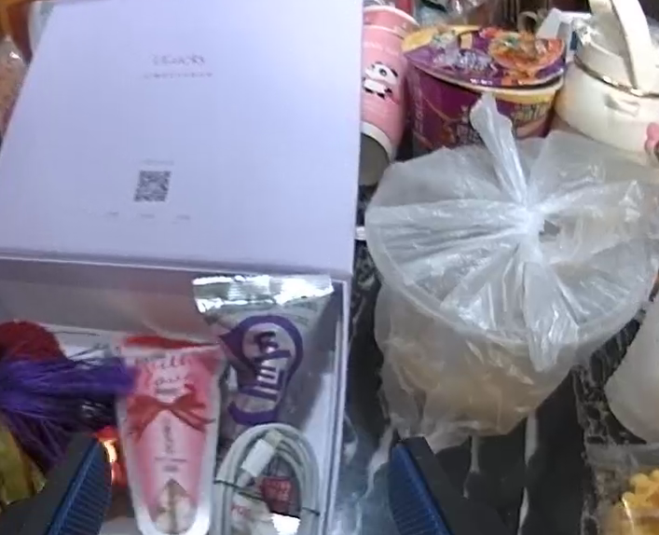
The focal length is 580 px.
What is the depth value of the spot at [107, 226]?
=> About 0.296 m
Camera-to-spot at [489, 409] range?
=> About 0.256 m
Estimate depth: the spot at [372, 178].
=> About 0.434 m
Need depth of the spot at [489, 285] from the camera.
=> About 0.239 m
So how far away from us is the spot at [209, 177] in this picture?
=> About 0.305 m
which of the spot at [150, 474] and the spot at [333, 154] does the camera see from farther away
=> The spot at [333, 154]
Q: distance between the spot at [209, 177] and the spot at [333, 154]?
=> About 0.068 m
